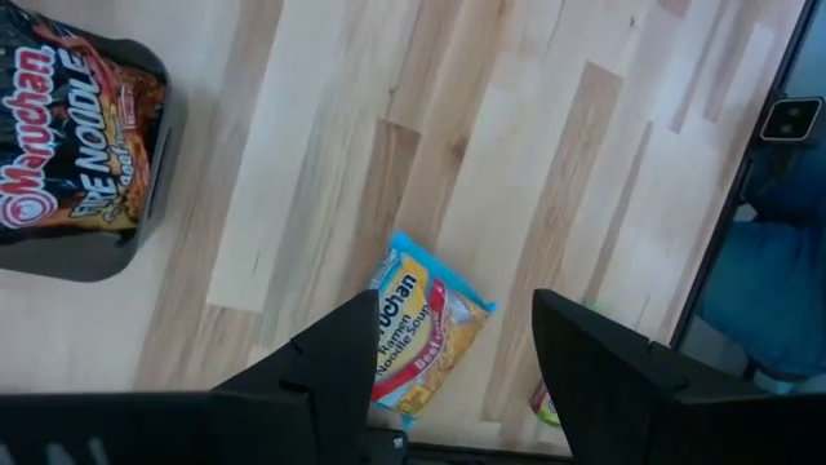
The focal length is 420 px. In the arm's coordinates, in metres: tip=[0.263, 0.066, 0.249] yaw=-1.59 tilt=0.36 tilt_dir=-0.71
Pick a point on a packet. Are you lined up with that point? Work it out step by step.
Packet: at (81, 102)
Spot straight below the gripper: (359, 237)
Error right in the image: about -0.160 m
Error up in the image: about 0.085 m
Image right, in the arm's axes = (cos(yaw), sin(yaw)) = (cos(-1.59), sin(-1.59)) = (-0.019, -1.000)
Image up, in the arm's axes = (-sin(yaw), cos(yaw)) = (1.000, -0.019)
Move = error right * image right + error up * image up = -0.160 * (-0.019, -1.000) + 0.085 * (1.000, -0.019) = (0.088, 0.158) m
Target = tip + move = (0.263, 0.066) + (0.088, 0.158) = (0.351, 0.224) m
Length of the move = sqrt(0.088^2 + 0.158^2) = 0.181 m
Lined up (within 0.02 m)? 0.181 >= 0.02, so no
